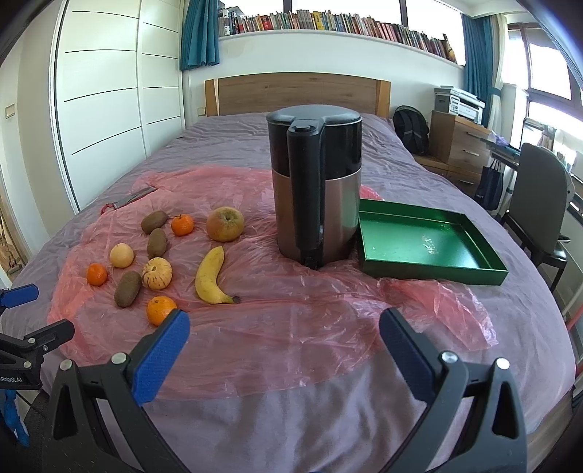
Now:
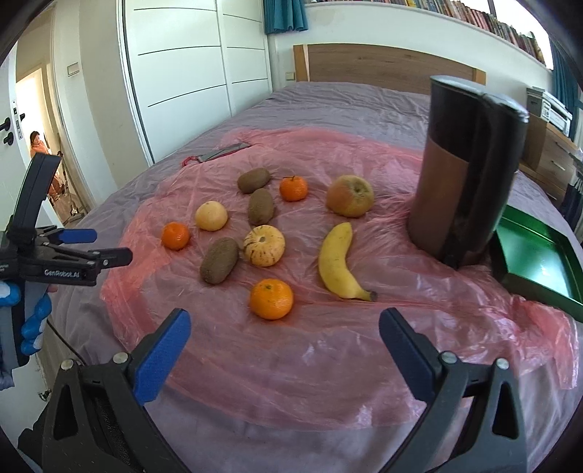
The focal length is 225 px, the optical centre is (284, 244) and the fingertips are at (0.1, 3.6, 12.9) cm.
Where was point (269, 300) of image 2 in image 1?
[156, 310]
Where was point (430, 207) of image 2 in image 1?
[285, 221]
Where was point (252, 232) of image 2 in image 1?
[147, 264]
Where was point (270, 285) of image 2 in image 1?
[158, 300]
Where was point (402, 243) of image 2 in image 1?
[267, 255]
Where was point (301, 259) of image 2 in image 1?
[184, 280]
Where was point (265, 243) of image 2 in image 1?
[155, 271]
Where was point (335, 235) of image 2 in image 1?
[207, 257]
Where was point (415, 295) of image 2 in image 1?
[272, 294]
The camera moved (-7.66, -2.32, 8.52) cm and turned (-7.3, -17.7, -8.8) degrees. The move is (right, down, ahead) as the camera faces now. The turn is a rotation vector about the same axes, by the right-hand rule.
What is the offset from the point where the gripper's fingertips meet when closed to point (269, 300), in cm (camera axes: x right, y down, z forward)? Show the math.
In image 1: (156, 310)
Lens distortion: too large to triangulate
Depth by eye: about 21.8 cm
Right of the camera: about -1.5 cm
Down from the camera: about 5.6 cm
From the fingertips = (right, down, depth) - fingertips = (-1.5, 5.6, 21.8) - (0.1, 3.6, 12.9) = (-1.6, 2.0, 8.9) cm
Between the fingers? no
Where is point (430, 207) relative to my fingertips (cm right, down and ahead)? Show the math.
In image 1: (285, 221)
Lens distortion: too large to triangulate
Depth by eye: about 24.2 cm
Right of the camera: about 18.8 cm
Down from the camera: about -4.8 cm
From the fingertips = (right, down, depth) - fingertips = (18.8, -4.8, 24.2) - (0.1, 3.6, 12.9) = (18.7, -8.4, 11.3) cm
Between the fingers? no
